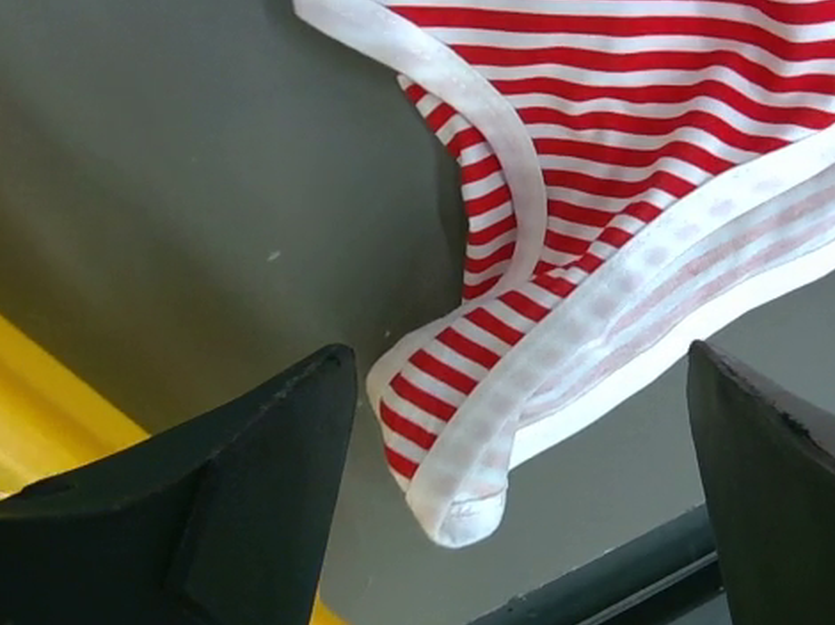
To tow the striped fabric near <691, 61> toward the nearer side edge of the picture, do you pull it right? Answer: yes
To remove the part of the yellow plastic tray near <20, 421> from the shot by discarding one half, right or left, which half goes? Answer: left
